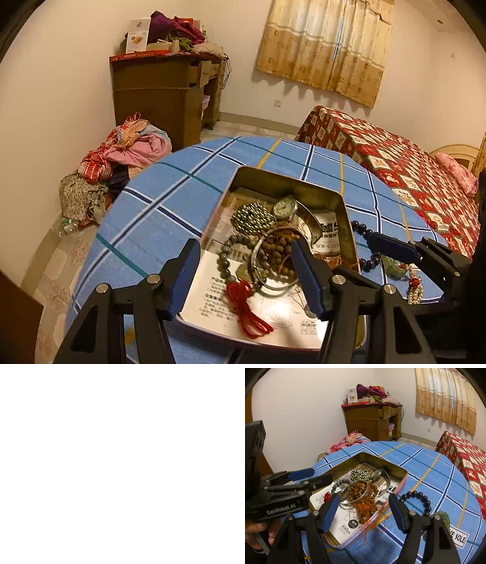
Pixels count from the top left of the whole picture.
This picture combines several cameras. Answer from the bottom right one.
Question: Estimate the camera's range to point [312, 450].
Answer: 40.7 inches

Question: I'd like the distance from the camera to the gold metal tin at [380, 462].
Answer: 9.3 inches

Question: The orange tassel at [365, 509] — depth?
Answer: 5.9 inches

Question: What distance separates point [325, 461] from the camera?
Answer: 12.1 inches

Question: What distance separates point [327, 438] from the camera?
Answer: 45.3 inches

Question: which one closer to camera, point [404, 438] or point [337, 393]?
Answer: point [337, 393]

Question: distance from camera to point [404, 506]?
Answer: 3.3 inches

